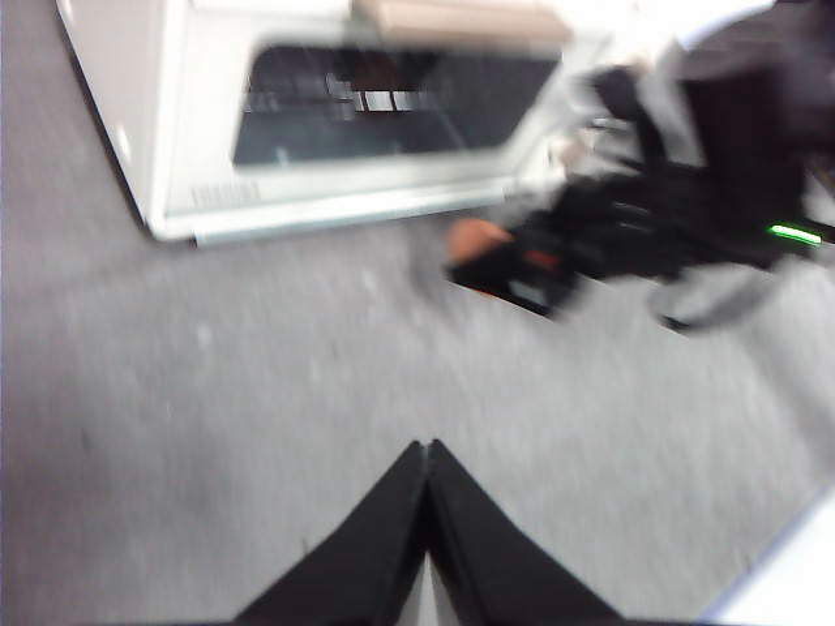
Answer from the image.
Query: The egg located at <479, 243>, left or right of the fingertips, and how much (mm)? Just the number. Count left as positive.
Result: -33
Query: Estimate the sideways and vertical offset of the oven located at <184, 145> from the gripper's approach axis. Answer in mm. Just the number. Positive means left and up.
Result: 126, 45
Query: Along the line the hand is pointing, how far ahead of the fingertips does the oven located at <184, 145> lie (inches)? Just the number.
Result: 8.4
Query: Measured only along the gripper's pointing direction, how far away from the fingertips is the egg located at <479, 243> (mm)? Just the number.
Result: 275
